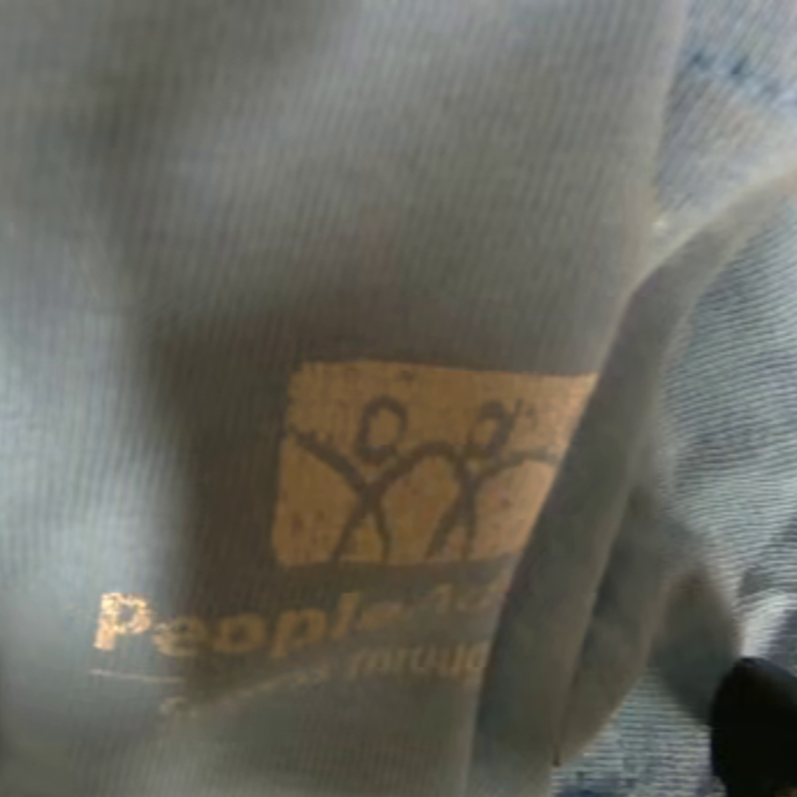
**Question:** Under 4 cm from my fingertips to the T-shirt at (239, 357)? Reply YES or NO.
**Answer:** NO

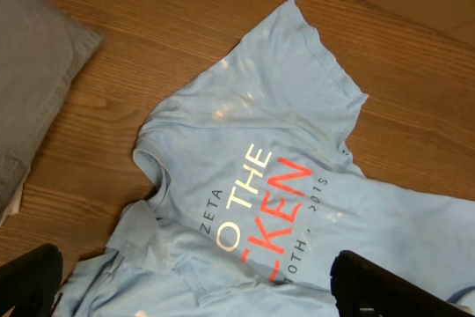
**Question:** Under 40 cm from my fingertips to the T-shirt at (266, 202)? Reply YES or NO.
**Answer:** YES

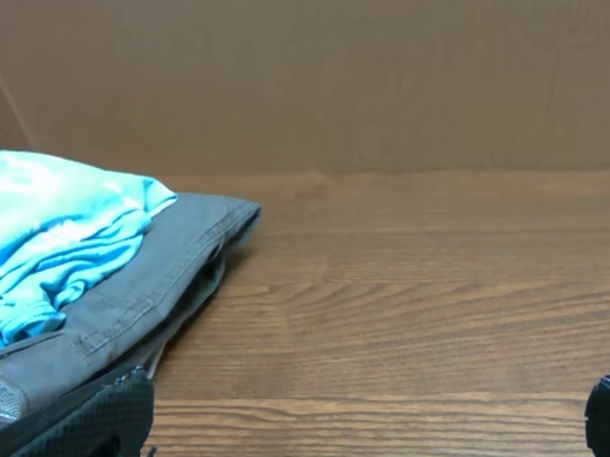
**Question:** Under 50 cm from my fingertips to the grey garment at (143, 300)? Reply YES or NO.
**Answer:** YES

